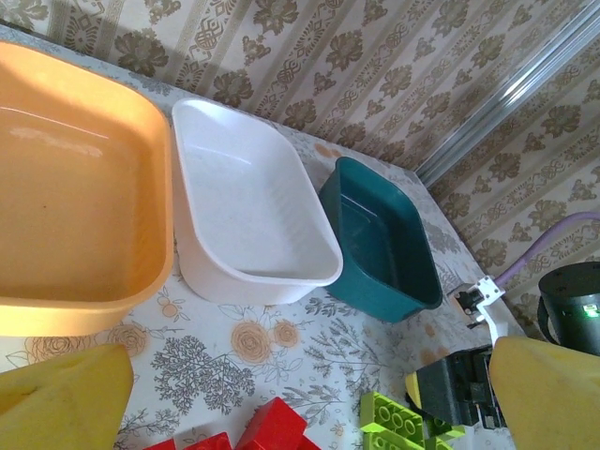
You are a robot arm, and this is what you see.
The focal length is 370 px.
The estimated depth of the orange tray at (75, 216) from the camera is 30 cm.
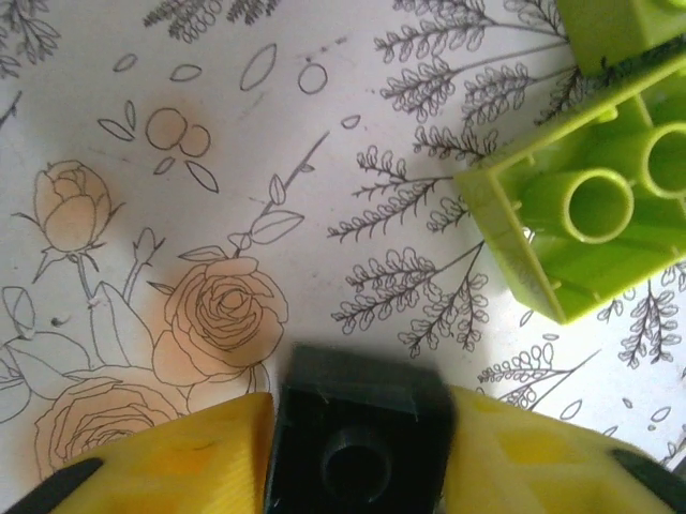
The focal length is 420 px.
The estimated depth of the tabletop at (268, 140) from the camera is 9 cm.
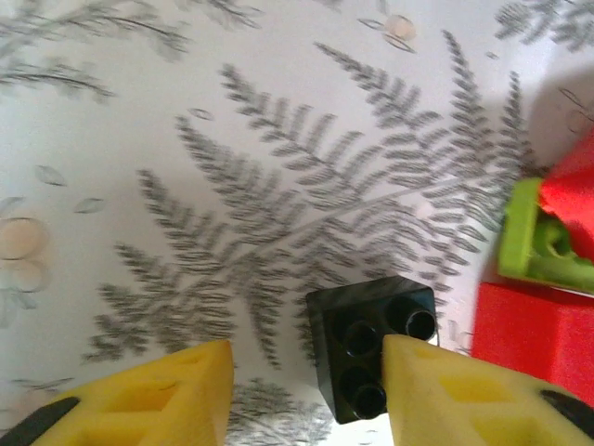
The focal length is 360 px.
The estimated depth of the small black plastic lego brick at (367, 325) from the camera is 9 cm.
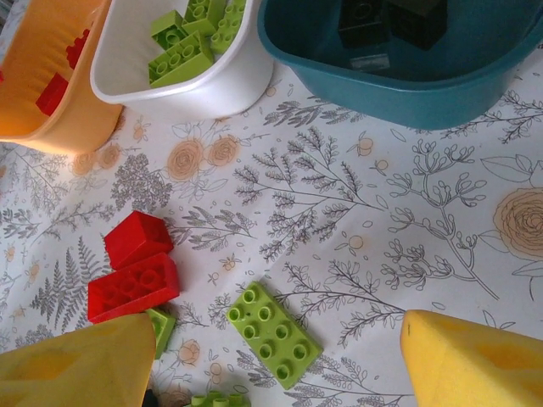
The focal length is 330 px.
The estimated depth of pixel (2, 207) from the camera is 42 cm.
